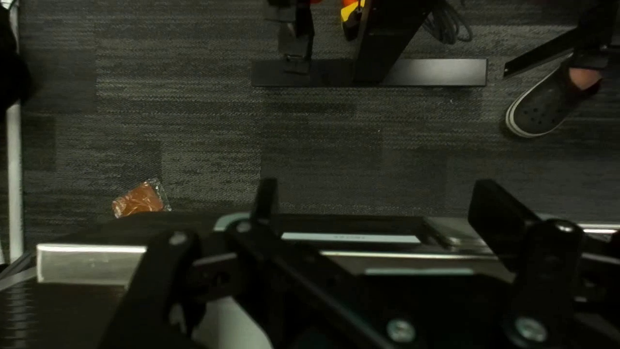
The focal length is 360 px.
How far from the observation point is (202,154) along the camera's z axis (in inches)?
42.74

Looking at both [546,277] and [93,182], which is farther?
[93,182]

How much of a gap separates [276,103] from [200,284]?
0.986 metres

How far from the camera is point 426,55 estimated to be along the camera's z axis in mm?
1021

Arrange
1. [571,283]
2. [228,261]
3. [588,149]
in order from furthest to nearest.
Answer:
[588,149], [228,261], [571,283]

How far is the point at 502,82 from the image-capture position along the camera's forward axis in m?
1.008

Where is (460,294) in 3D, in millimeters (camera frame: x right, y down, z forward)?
(36, 29, 87)

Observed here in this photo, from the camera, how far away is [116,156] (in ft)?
3.620

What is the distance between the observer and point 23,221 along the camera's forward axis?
1.128 metres

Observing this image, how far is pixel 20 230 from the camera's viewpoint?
1107 mm

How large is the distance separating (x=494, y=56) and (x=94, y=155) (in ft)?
4.031

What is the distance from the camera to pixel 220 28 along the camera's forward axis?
106.2 cm

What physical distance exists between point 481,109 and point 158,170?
3.201 feet

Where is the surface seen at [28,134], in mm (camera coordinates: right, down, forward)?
(-892, -129, 1120)

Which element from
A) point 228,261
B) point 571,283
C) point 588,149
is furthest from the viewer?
point 588,149

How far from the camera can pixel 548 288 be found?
0.263 feet

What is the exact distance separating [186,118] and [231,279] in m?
1.053

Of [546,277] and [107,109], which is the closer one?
[546,277]

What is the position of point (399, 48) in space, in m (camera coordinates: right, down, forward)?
(0.155, -0.224, 0.626)

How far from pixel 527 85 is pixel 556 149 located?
0.198 metres

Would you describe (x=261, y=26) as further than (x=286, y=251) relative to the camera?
Yes

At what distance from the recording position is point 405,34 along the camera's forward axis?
21.46 inches

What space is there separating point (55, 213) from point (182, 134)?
1.581ft
